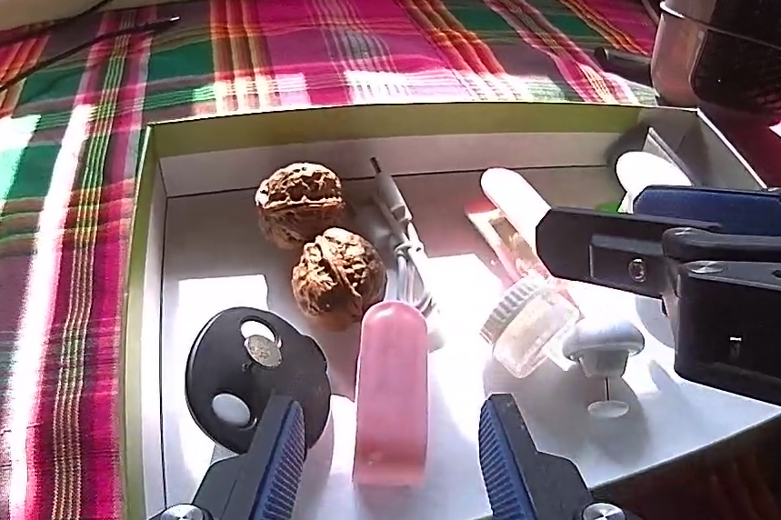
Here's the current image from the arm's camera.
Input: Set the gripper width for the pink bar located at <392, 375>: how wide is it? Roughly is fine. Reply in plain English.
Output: I'd estimate 18 mm.
